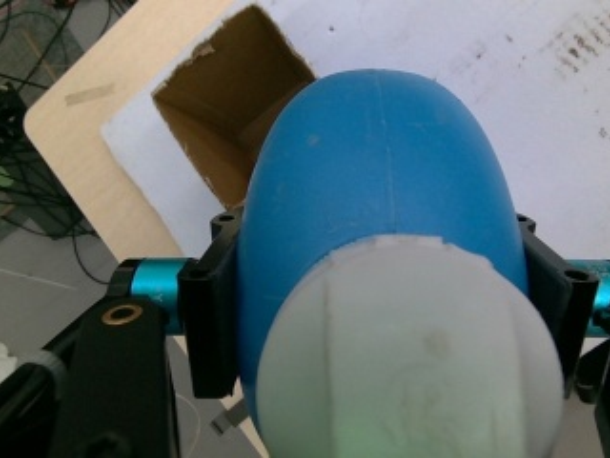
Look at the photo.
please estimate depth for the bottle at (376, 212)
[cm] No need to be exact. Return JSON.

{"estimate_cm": 7}

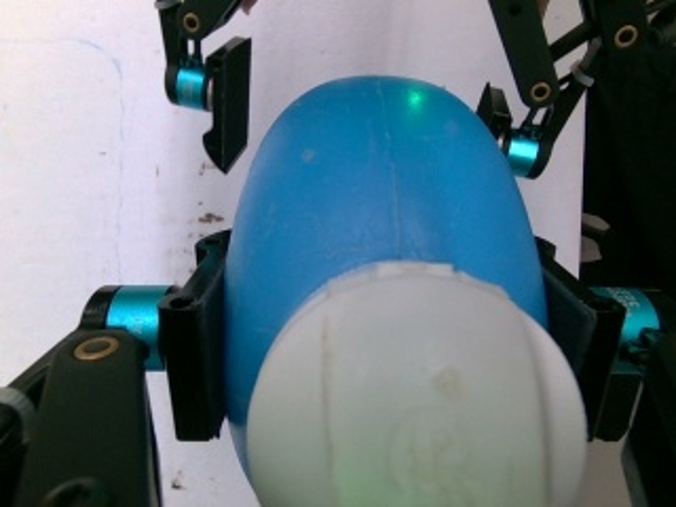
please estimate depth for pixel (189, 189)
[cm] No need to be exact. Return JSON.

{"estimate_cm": 30}

